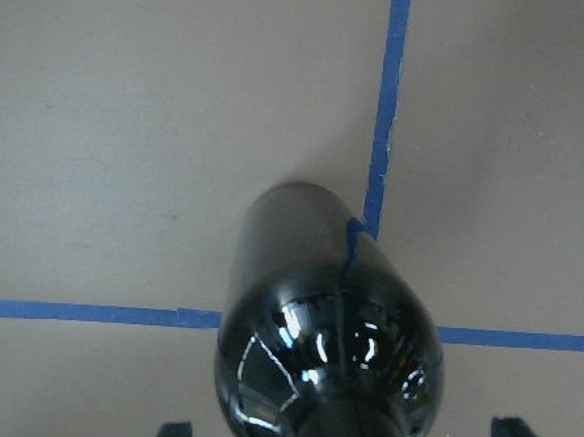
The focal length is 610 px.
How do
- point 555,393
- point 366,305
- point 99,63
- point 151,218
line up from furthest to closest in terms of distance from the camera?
point 555,393 > point 151,218 > point 99,63 > point 366,305

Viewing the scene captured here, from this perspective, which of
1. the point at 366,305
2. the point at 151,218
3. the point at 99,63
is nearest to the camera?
the point at 366,305

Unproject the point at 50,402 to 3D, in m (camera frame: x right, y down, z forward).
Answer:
(-0.140, 0.107, 0.353)

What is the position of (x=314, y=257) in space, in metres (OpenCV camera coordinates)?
(0.007, 0.013, 0.201)

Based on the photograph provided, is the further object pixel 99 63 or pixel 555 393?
pixel 555 393

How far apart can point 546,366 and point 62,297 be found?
11.20 inches

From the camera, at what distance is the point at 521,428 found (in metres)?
0.142

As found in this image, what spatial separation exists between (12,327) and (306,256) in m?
0.219

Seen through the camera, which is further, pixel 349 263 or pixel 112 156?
pixel 112 156

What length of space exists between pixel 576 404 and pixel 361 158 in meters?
0.205

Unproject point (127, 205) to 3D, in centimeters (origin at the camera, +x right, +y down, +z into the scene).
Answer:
(-8.8, -0.7, 32.8)

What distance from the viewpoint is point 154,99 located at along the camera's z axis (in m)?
0.315

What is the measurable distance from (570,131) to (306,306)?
0.222m

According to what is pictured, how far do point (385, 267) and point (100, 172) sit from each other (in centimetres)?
17.8

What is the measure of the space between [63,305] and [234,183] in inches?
4.64

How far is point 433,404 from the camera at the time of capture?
18.3 cm

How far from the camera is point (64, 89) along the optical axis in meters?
0.312

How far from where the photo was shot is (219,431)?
0.363 metres

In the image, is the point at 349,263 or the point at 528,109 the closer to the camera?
the point at 349,263

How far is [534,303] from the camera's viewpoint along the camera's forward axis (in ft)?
1.153

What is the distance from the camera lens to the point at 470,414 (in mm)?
367

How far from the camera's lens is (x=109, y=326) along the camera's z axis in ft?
1.128

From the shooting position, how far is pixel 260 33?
1.014ft
